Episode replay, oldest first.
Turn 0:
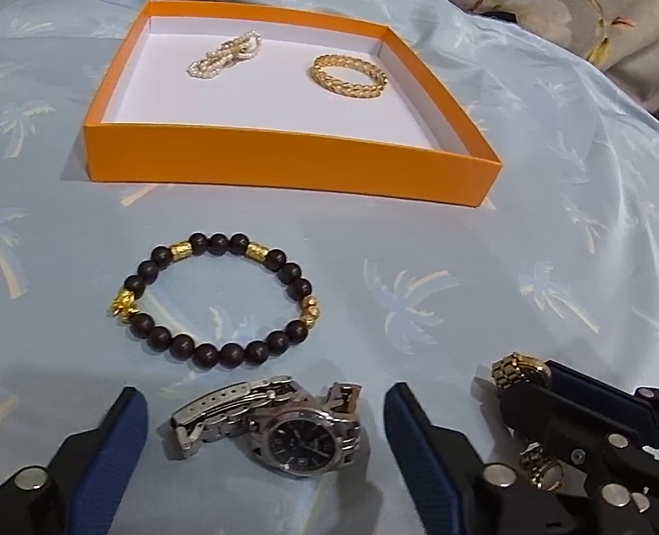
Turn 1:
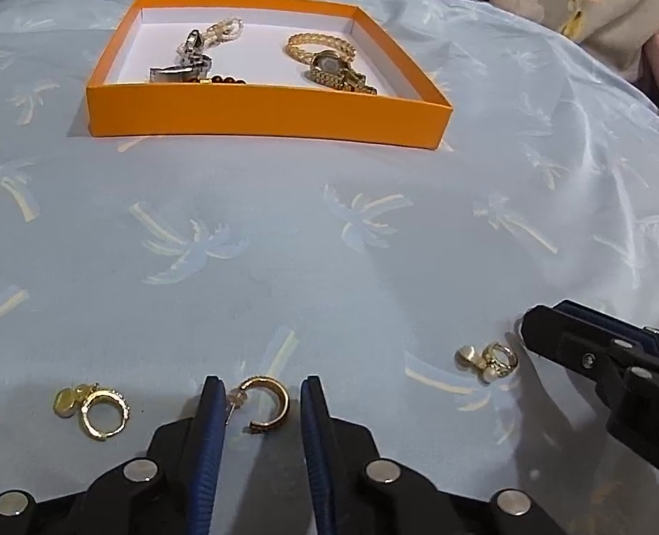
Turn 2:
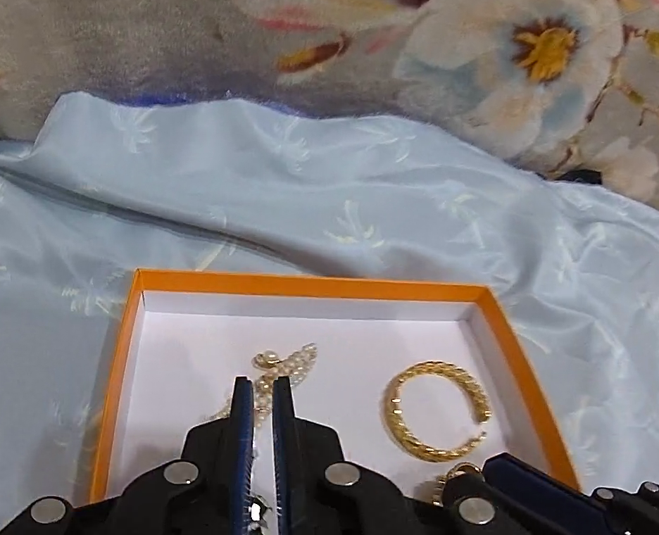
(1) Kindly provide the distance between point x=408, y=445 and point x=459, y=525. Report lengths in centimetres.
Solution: They're about 13.6 cm apart.
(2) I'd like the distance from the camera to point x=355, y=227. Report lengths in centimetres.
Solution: 27.0 cm.
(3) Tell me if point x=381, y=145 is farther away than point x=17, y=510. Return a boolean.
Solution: true
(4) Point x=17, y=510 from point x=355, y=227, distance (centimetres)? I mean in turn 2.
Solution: Roughly 23.9 cm.
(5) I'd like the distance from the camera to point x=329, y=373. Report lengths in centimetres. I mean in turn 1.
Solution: The camera is 14.1 cm from point x=329, y=373.
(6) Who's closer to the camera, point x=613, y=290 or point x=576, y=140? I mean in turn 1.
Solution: Point x=613, y=290, I think.
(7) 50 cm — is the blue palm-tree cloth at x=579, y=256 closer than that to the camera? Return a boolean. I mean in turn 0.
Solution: true
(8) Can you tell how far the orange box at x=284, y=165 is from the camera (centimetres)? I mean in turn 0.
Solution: 19.0 cm, roughly.
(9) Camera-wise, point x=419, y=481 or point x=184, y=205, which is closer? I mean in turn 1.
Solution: Point x=419, y=481 is closer to the camera.
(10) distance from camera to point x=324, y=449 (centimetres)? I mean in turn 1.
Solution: Around 8.7 cm.
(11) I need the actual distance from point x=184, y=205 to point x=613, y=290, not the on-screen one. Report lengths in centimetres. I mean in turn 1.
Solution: The distance is about 23.4 cm.
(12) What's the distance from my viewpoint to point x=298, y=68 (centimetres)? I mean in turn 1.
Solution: That's 30.2 cm.
